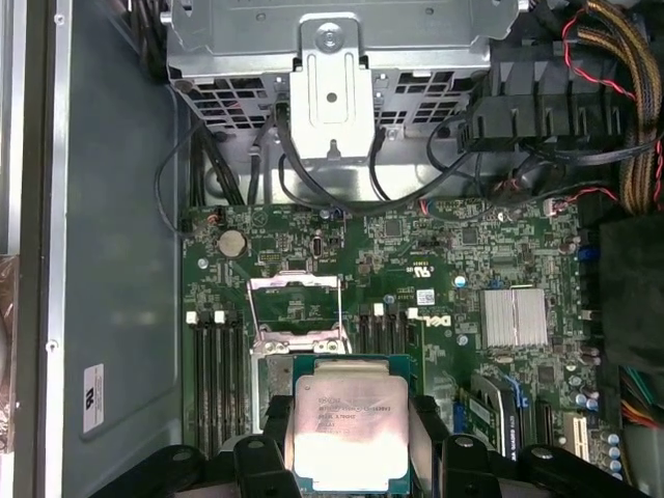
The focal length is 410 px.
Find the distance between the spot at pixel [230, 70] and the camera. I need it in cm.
24.4 cm
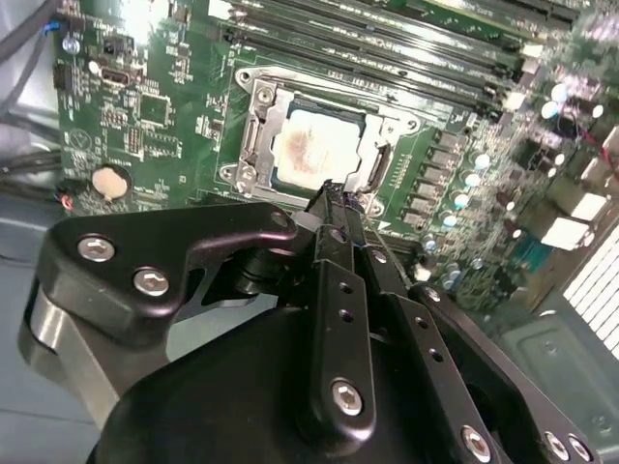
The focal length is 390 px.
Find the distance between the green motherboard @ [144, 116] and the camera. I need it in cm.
21.0 cm
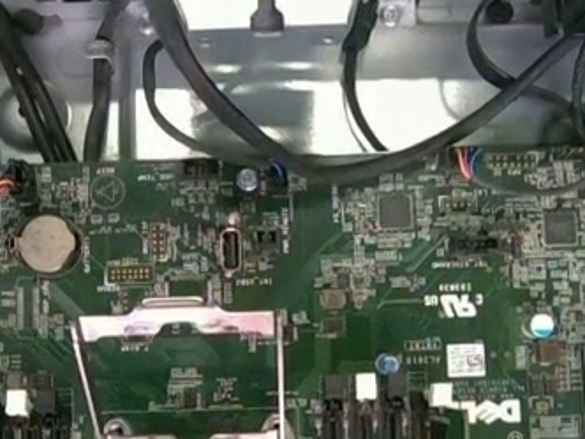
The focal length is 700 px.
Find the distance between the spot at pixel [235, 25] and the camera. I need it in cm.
17.6 cm
